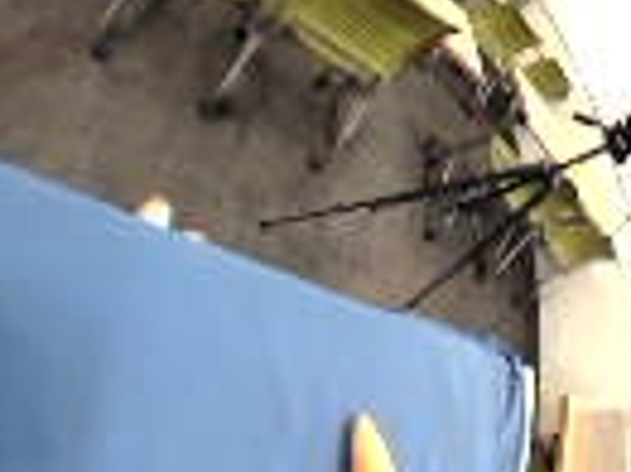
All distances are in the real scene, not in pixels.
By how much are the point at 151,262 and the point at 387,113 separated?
1.925 m

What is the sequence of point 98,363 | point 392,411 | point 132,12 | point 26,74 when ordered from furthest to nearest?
point 132,12
point 26,74
point 392,411
point 98,363

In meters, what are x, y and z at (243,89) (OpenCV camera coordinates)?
(-0.277, -0.618, 1.460)

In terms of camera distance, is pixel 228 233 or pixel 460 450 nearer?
pixel 460 450

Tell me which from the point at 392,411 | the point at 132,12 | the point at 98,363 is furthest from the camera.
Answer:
the point at 132,12

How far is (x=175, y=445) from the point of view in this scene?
0.321m

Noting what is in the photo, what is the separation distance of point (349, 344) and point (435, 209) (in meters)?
1.675

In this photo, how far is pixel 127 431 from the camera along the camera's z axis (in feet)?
0.966

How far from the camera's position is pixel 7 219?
276 mm

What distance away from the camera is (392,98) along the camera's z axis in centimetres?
213.6

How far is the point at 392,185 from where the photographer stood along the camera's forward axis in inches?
73.41

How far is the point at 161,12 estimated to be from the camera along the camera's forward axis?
1.353 metres

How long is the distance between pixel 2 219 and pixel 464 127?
113.02 inches

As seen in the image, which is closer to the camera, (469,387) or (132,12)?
(469,387)

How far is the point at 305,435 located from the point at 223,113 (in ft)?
4.066

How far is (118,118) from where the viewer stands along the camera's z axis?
108.7 centimetres

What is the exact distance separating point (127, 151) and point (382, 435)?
1080 mm

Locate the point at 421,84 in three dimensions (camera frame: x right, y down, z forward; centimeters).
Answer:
(74.5, -104.1, 244.7)

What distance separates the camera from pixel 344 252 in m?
1.521

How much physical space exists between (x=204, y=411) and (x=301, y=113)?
1.466 meters

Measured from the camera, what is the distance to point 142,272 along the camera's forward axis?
0.355 metres

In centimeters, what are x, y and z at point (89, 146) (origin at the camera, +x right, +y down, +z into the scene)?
(-69.0, -30.7, 99.6)

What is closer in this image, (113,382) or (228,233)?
(113,382)
